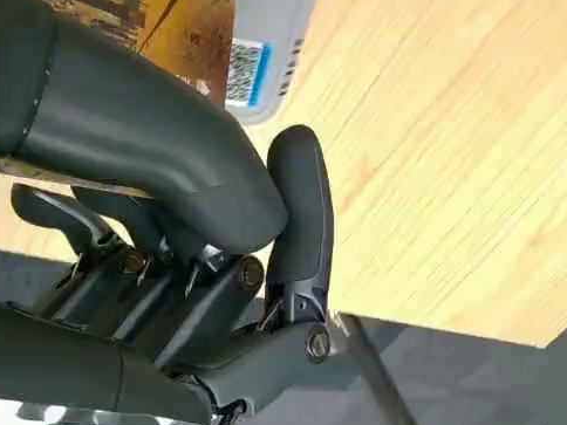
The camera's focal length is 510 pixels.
- Which is further off, point (318, 121) or point (239, 87)?
(A) point (318, 121) (B) point (239, 87)
- (A)
- Which is further off, point (308, 118) or point (251, 72)?
(A) point (308, 118) (B) point (251, 72)
- (A)
- From the camera, how far is point (244, 62)?
(A) 2.226 meters (B) 0.213 meters (C) 1.018 meters (D) 0.466 meters
- (B)
